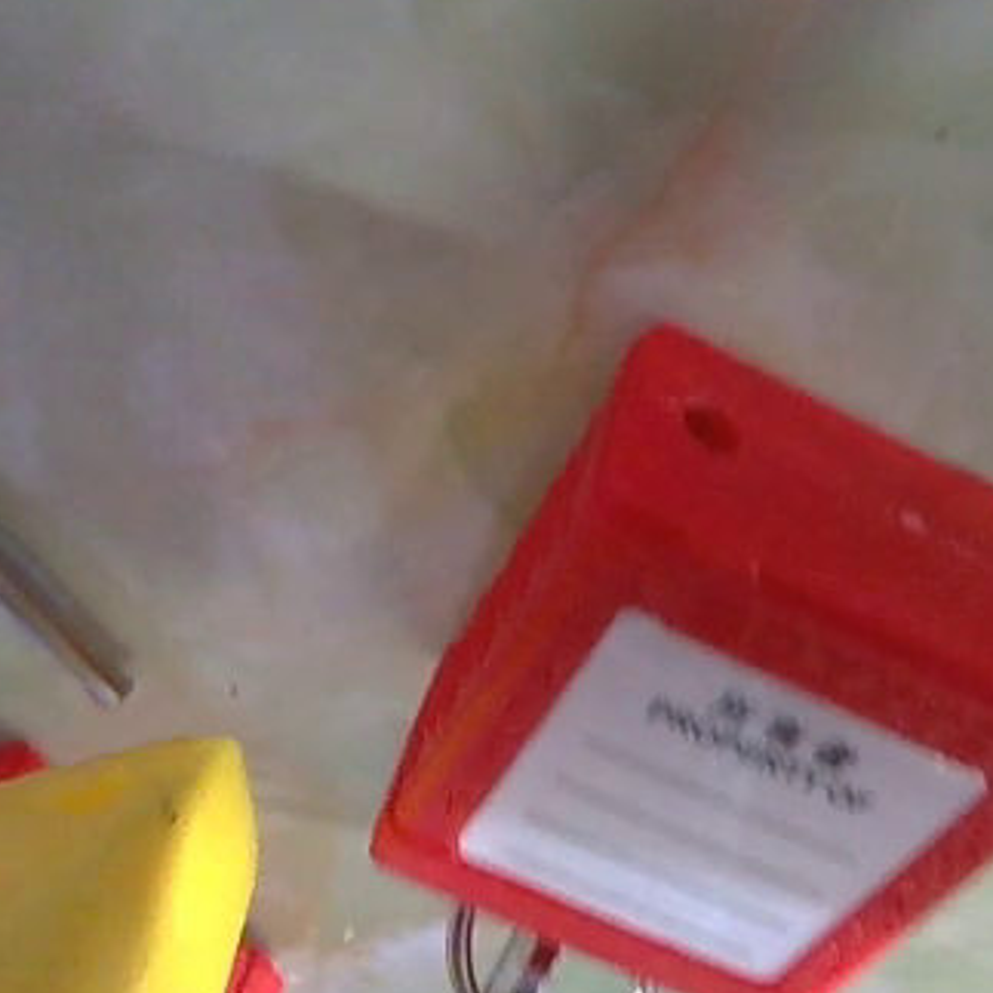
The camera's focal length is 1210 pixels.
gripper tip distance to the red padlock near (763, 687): 0.02 m
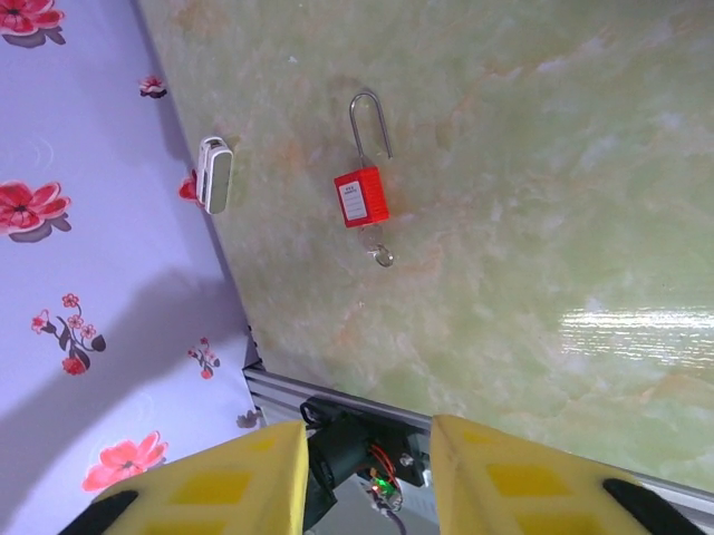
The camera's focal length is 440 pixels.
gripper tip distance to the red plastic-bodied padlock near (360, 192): 0.28 m
